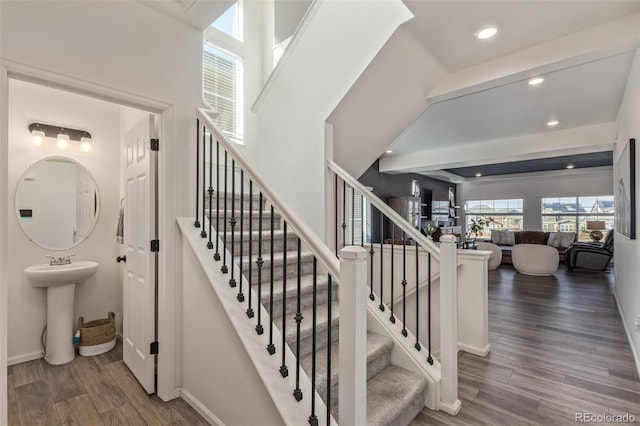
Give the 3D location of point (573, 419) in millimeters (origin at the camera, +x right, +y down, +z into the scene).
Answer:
(1638, 1335, 1990)

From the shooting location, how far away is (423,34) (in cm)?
250

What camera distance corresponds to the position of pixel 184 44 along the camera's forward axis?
7.72 feet

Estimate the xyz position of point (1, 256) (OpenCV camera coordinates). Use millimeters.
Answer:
(-1656, 226, 1602)

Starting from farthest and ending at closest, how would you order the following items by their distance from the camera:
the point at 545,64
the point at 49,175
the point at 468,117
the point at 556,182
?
the point at 556,182 > the point at 468,117 > the point at 49,175 > the point at 545,64

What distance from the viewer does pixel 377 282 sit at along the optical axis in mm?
3529

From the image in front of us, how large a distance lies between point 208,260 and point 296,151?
1.62m

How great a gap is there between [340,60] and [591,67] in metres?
2.62

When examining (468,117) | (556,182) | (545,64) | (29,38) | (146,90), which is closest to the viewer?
(29,38)

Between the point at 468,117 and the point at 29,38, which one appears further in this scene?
the point at 468,117

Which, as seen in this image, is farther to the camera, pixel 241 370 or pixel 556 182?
pixel 556 182

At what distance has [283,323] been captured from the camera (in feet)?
5.08

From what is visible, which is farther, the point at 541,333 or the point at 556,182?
the point at 556,182

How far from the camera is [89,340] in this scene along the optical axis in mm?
2965

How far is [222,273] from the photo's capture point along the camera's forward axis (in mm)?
1993

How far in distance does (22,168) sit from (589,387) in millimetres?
5218

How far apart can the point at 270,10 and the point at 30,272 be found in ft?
14.2

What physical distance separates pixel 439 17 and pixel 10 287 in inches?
169

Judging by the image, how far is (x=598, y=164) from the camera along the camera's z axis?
8.62m

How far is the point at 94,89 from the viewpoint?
192cm

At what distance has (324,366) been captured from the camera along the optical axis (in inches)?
73.6

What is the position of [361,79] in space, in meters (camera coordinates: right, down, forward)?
(0.37, -1.18, 2.72)

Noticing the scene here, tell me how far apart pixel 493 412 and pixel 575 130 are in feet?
16.7
